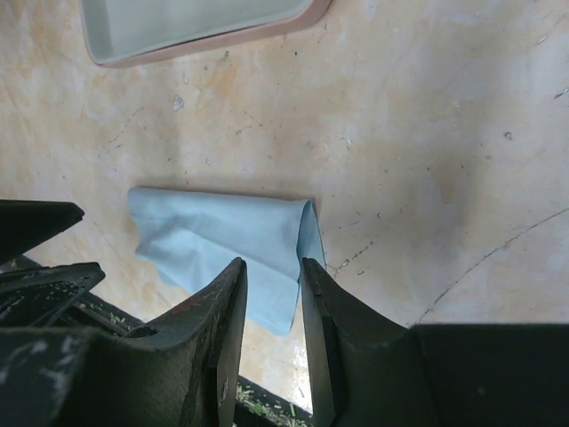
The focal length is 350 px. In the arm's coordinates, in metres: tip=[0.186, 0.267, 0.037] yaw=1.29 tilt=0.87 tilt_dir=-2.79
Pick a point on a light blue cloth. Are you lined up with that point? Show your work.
Light blue cloth: pixel (192, 233)
Going straight down, the gripper lands at: (305, 250)
Gap right in the picture ≈ -0.076 m
Gap up in the picture ≈ -0.002 m
Picture right, in the arm's axes = (cos(yaw), sin(yaw)) = (cos(1.29), sin(1.29)) = (0.277, 0.961)
Picture up, in the arm's axes = (-sin(yaw), cos(yaw)) = (-0.961, 0.277)
Move = gap right * picture right + gap up * picture up = -0.076 * (0.277, 0.961) + (-0.002) * (-0.961, 0.277) = (-0.019, -0.074) m
Goal = tip + move = (0.186, 0.267) + (-0.019, -0.074) = (0.167, 0.193) m
Length of the move = sqrt((-0.019)^2 + (-0.074)^2) = 0.076 m
Lined up (within 0.02 m)? 0.076 >= 0.02, so no
